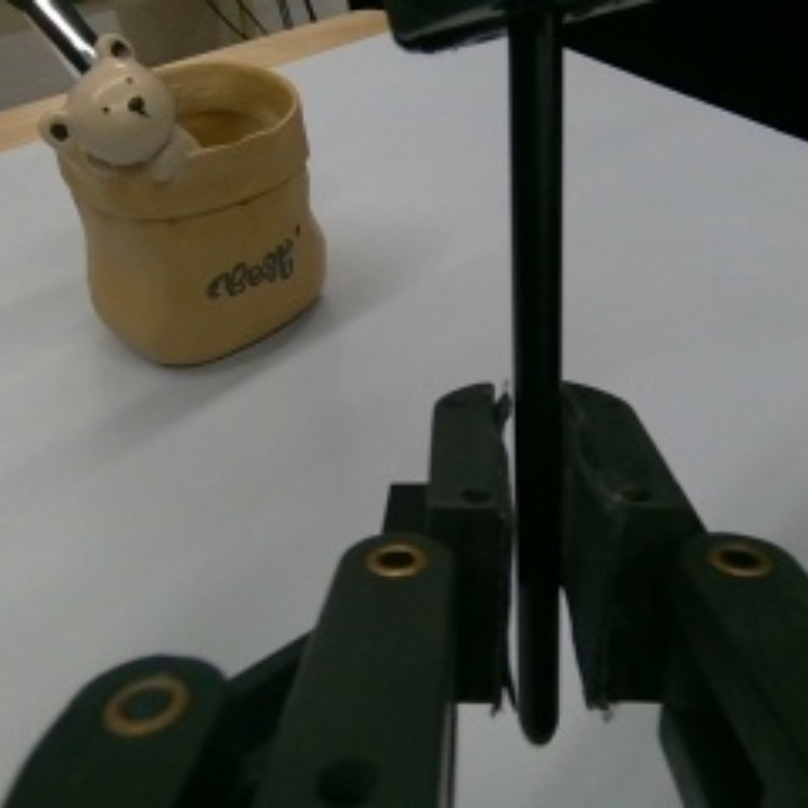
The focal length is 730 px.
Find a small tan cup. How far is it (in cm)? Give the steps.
Pixel: (207, 247)
Edge pixels: (84, 238), (307, 185)
Size in pixels = √((307 - 84)² + (238 - 185)²) = 229 px
Actual size ≈ 7.4 cm
Distance = focal length × actual size / size in pixels = 730 × 7.4 / 229 = 23.6 cm
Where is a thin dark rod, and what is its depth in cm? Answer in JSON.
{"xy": [543, 580], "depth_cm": 9.1}
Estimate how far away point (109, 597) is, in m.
0.198
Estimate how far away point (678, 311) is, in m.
0.291
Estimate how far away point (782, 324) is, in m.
0.286
